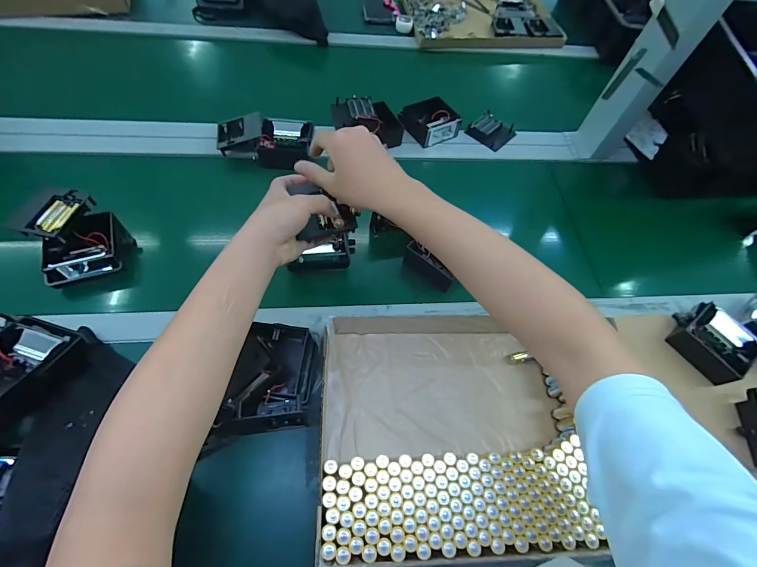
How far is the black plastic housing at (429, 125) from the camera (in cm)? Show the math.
Edge pixels: (406, 130), (455, 111)
True span: about 10.3 cm
Apparent span = sqrt((455 - 406)^2 + (130 - 111)^2) = 53 px
Focal length: about 370 px
Distance = focal length * true span / apparent span = 370 * 10.3 / 53 = 71.9 cm
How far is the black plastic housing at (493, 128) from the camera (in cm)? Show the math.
Edge pixels: (473, 121), (507, 142)
True span: about 8.1 cm
Apparent span = sqrt((507 - 473)^2 + (142 - 121)^2) = 40 px
Distance = focal length * true span / apparent span = 370 * 8.1 / 40 = 74.9 cm
